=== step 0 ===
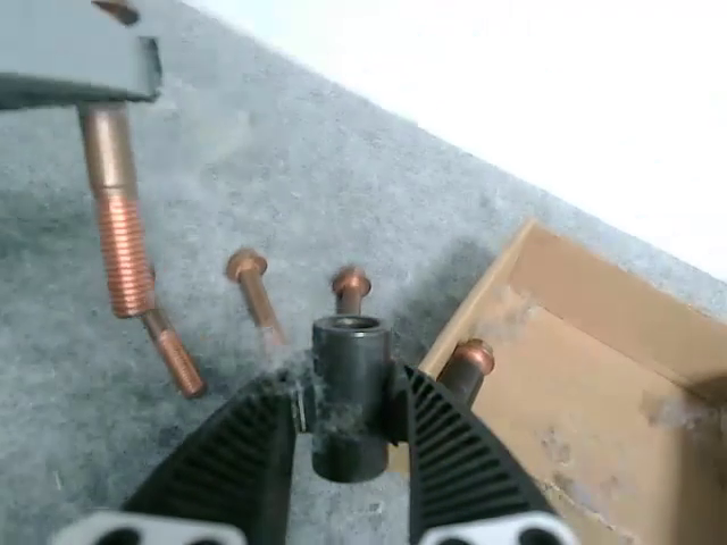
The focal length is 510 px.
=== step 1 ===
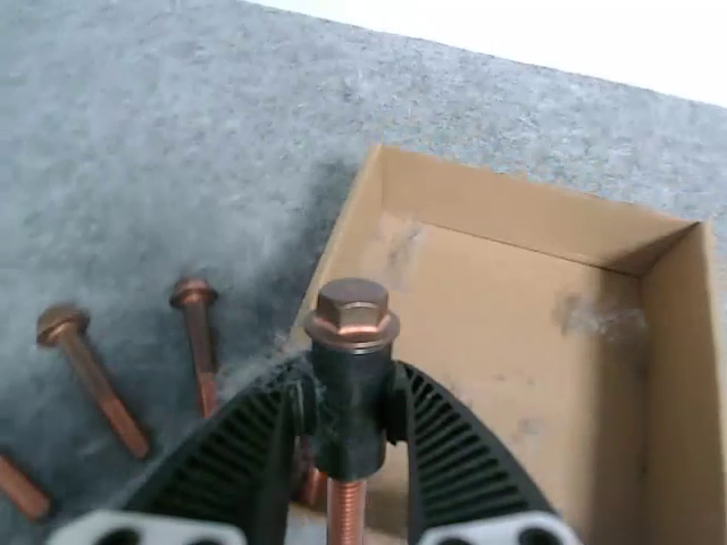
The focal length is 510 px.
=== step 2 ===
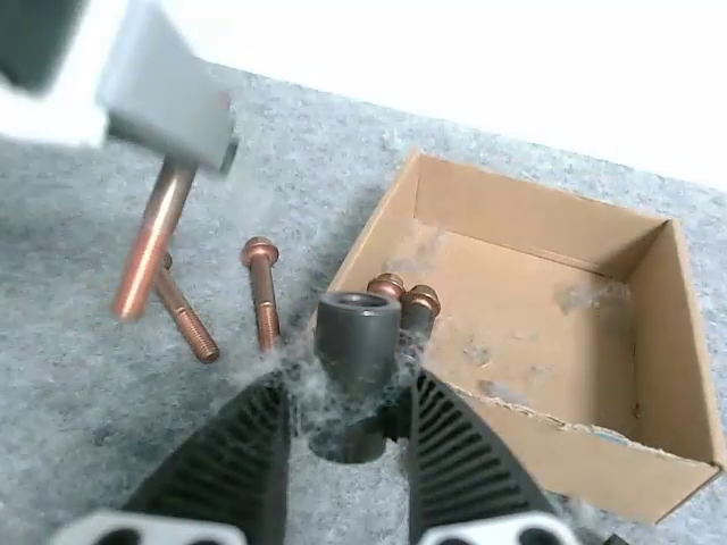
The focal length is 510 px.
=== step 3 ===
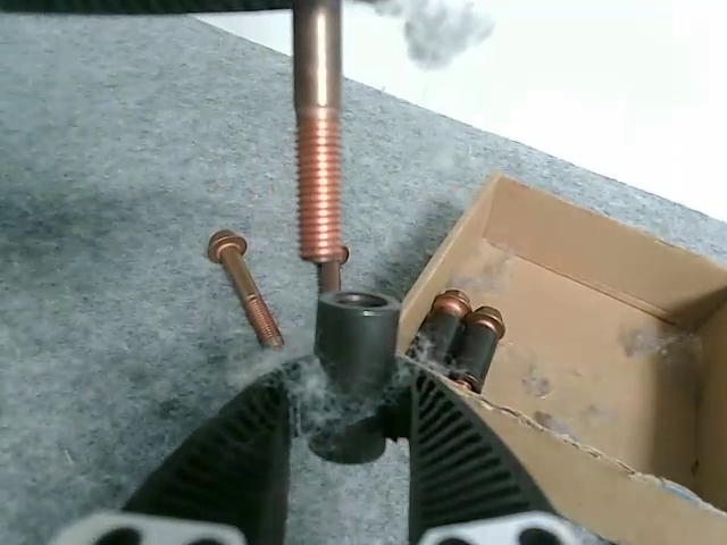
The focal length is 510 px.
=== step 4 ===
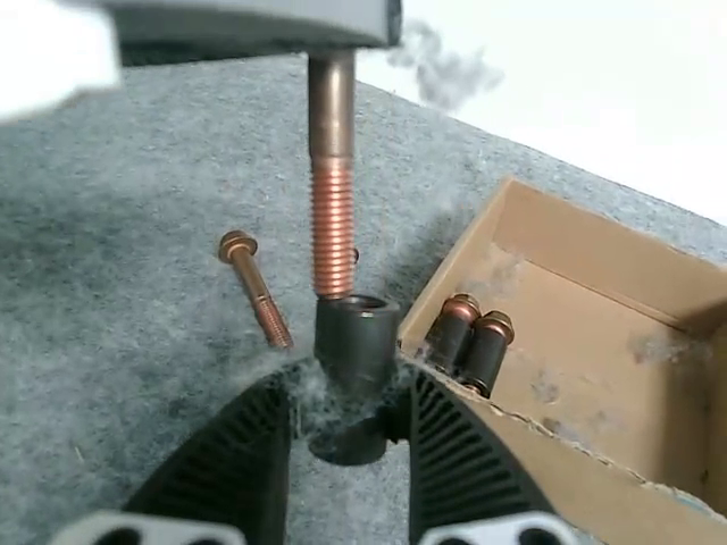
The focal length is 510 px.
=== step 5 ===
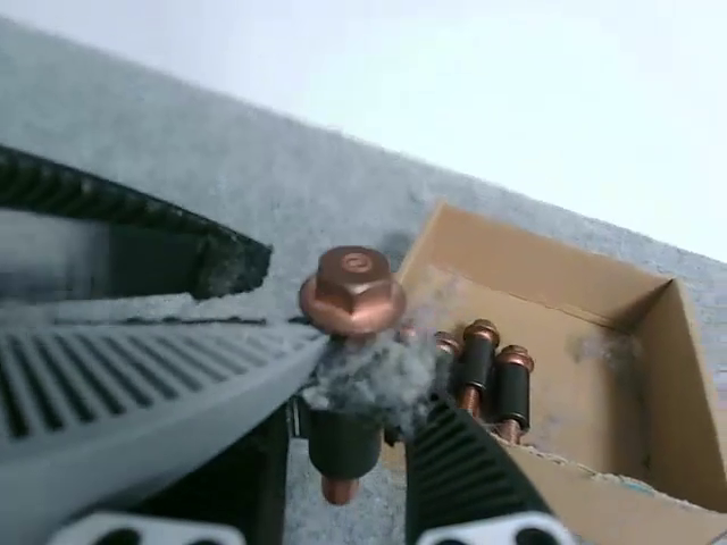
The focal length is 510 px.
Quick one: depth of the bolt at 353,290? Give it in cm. About 10.1 cm.
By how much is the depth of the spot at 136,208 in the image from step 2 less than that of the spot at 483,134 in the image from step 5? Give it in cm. 15.0 cm.
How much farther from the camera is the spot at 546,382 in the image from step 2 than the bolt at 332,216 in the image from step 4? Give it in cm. 14.7 cm.
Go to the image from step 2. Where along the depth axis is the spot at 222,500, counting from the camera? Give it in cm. About 8.2 cm.
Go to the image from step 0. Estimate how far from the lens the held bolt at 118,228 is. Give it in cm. About 11.0 cm.
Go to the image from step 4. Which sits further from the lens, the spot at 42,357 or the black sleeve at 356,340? The spot at 42,357.
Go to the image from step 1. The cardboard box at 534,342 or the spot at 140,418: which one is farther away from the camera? The cardboard box at 534,342.
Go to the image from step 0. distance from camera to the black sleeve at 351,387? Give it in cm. About 10.8 cm.
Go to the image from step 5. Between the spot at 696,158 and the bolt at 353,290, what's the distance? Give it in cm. About 43.3 cm.
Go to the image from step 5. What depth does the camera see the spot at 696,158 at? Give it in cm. About 42.6 cm.
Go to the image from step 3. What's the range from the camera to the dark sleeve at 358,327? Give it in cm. About 10.5 cm.
